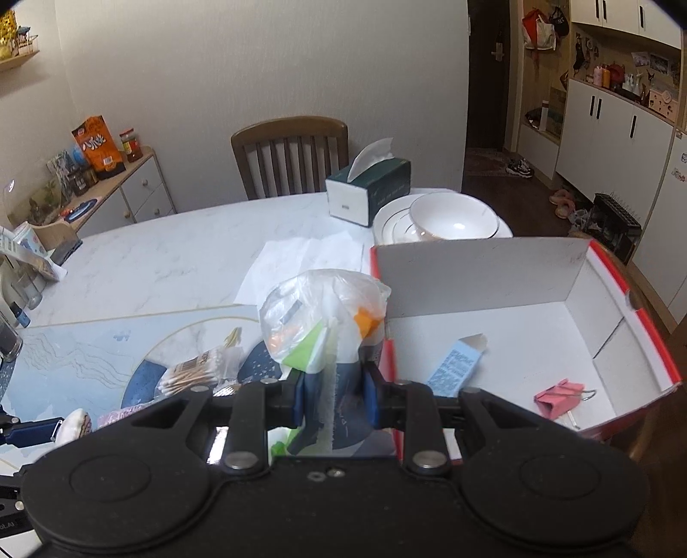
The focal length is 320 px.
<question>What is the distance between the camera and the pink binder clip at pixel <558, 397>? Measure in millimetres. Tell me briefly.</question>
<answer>Close to 253 millimetres.</answer>
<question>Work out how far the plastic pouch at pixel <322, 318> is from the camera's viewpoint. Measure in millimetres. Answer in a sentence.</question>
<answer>It's about 125 millimetres away.</answer>
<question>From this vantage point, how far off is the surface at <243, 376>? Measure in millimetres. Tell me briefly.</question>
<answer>Looks like 341 millimetres.</answer>
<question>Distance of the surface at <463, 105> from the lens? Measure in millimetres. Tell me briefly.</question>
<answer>About 1029 millimetres.</answer>
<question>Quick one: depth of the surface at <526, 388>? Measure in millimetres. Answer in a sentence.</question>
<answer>It's 287 millimetres away.</answer>
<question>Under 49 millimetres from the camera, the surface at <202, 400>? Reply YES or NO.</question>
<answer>NO</answer>
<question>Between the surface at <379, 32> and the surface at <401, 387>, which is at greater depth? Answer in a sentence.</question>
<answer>The surface at <379, 32>, it's more distant.</answer>
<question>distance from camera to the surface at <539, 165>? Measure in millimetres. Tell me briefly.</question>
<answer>2170 millimetres.</answer>
